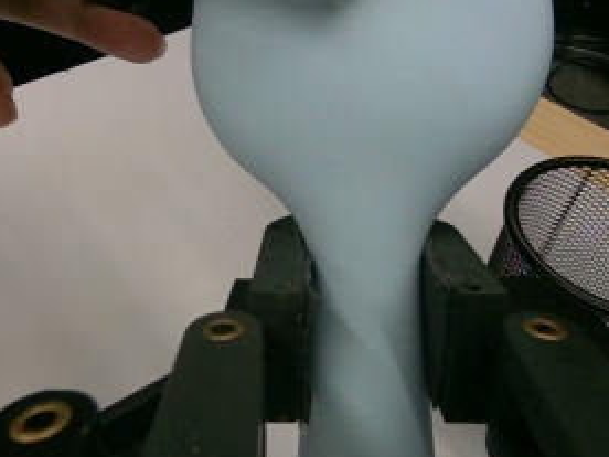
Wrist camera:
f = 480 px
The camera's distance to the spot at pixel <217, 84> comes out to 0.079 m.
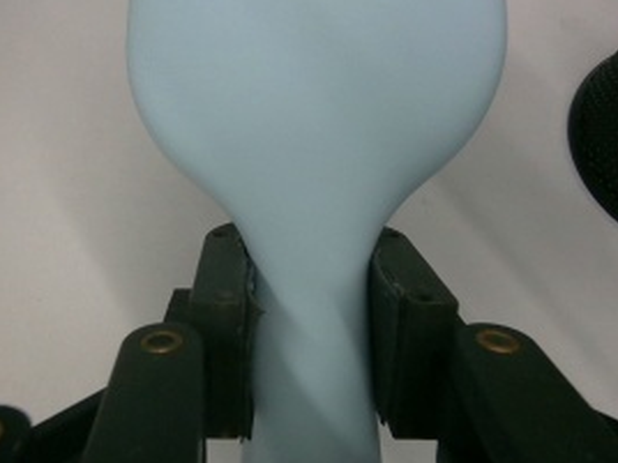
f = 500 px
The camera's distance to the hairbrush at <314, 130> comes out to 0.072 m.
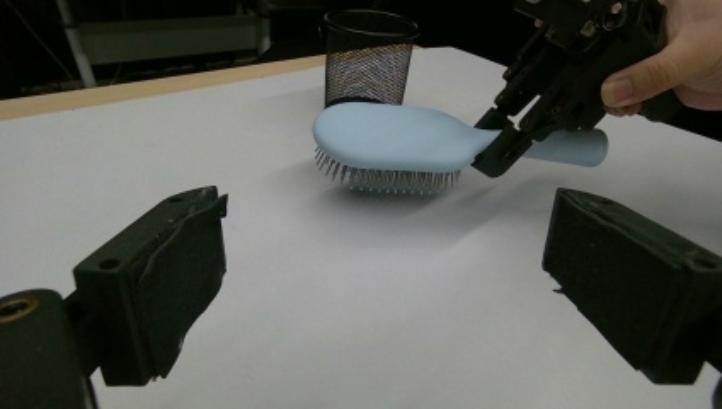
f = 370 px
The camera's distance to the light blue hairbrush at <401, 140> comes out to 0.254 m.
